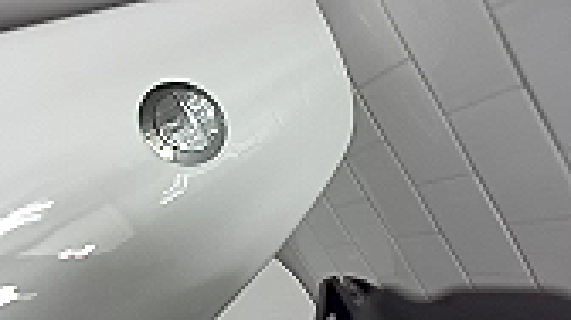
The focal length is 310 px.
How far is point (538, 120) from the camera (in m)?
0.294
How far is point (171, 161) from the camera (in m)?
0.188
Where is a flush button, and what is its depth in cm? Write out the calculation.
Pixel: (181, 120)
Edges: (141, 124), (226, 124)
Span in the image = 226 − 141 = 85 px
Actual span ≈ 5.5 cm
Depth = focal length × actual span / span in the image = 310 × 5.5 / 85 = 20.1 cm
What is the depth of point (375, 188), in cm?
44.8
